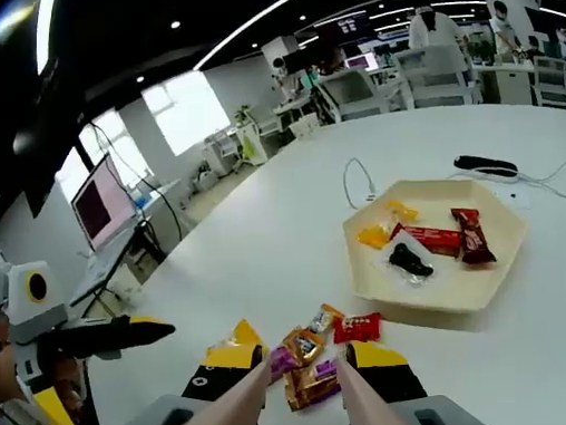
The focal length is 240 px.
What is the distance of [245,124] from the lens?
3.746 m

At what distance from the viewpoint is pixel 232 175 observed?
450.9cm

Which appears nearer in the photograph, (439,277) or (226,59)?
(439,277)

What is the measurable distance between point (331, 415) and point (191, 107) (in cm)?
571.0

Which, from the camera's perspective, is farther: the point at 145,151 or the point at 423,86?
the point at 145,151

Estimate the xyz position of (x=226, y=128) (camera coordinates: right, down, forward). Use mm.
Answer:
(-1349, -1987, 5237)

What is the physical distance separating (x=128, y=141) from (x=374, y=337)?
508.7 centimetres

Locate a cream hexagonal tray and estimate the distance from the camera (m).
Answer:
(373, 288), 0.213 m

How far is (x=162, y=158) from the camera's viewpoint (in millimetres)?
4364

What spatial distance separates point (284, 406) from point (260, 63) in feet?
23.549

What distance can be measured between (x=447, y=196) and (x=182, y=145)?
17.167 ft

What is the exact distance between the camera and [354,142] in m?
0.631

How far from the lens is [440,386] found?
11.0 cm

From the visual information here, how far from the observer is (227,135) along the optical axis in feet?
13.855

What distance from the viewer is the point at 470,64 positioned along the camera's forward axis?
1.375 metres

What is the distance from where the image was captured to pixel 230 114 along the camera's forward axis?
5337 mm

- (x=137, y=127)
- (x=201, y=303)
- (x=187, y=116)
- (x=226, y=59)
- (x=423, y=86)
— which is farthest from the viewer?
(x=226, y=59)

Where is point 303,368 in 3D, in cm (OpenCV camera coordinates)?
(1.6, 13.9, 17.6)

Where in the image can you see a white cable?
[547,186]
